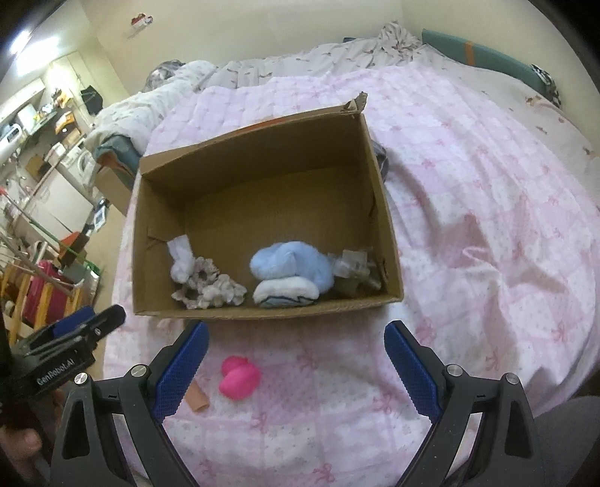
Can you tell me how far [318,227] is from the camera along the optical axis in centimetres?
27.9

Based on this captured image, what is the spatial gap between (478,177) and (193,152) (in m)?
0.40

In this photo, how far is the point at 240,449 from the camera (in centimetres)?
17.2

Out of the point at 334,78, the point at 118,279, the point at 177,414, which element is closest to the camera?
the point at 177,414

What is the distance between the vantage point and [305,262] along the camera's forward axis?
214 mm

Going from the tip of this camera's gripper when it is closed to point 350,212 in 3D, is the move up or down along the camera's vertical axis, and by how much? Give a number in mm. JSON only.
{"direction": "up", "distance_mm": 94}

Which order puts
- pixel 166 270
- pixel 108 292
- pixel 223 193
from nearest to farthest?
pixel 166 270, pixel 223 193, pixel 108 292

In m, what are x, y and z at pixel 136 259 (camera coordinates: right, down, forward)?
(-0.191, -0.001, 0.224)

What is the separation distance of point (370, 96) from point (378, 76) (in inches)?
9.24

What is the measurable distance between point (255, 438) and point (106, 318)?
0.18 metres

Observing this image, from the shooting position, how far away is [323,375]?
0.21 metres

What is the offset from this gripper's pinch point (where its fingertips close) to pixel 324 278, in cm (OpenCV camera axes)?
(2.5, -1.7, 10.1)

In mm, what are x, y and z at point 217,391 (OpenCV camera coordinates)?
(-94, 153, 224)

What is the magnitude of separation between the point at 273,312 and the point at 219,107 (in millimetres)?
762

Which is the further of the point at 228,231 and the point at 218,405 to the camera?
the point at 228,231

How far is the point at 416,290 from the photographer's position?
21.9 centimetres

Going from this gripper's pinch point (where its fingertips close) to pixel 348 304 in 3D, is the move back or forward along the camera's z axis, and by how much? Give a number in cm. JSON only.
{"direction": "forward", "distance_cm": 4.9}

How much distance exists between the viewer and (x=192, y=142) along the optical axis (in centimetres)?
51.9

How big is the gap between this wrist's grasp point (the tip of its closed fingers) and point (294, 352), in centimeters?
11.6

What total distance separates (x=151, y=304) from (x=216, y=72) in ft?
3.50

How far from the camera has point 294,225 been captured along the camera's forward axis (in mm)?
286

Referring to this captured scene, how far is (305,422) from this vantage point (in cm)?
18.6

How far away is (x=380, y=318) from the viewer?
0.699ft

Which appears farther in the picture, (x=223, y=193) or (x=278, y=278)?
(x=223, y=193)

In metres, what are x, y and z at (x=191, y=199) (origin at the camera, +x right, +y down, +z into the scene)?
(-0.167, -0.095, 0.326)

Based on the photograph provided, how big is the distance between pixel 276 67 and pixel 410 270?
1.03 meters

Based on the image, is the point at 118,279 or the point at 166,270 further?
the point at 118,279
